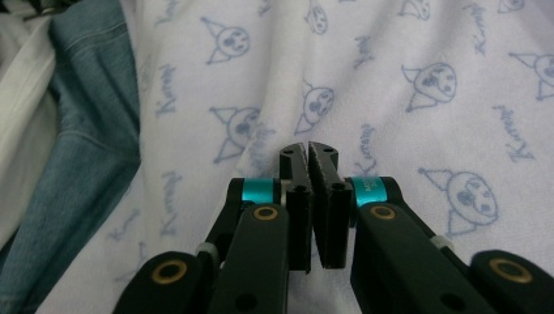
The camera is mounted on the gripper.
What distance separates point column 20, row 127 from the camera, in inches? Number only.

7.2

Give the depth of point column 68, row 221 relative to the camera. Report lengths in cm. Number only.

19.1

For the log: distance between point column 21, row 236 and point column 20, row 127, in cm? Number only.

6.9

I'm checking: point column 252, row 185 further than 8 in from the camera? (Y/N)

N

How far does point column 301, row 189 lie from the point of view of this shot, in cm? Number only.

8.3

